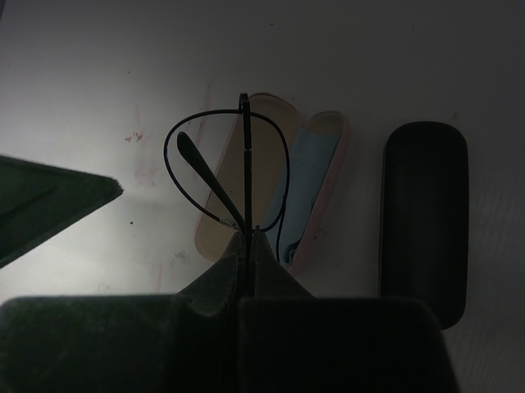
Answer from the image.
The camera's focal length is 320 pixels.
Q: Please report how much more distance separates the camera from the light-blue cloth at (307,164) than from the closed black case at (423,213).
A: 52 millimeters
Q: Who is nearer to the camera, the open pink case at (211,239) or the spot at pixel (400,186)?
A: the spot at pixel (400,186)
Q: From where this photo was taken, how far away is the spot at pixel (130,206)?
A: 365 millimeters
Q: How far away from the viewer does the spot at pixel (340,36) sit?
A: 306 millimeters
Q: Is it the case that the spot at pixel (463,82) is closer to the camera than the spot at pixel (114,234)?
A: yes
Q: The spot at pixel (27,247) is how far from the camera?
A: 171 millimeters
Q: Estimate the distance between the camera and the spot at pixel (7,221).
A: 168 millimeters
